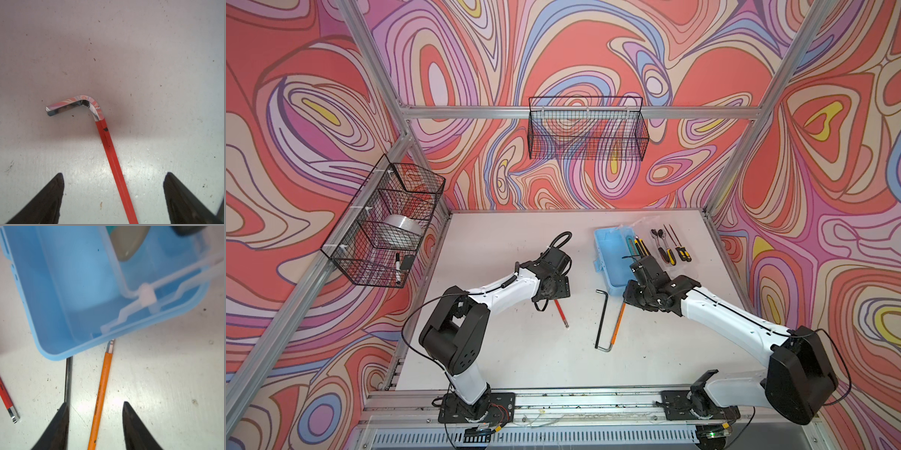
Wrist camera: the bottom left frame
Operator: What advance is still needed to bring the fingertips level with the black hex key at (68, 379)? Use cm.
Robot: 8.9 centimeters
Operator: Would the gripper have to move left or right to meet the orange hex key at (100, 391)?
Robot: Right
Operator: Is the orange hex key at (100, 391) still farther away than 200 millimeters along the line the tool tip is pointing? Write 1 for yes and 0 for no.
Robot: 0
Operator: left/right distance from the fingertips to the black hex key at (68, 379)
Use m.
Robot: Left by 0.038 meters
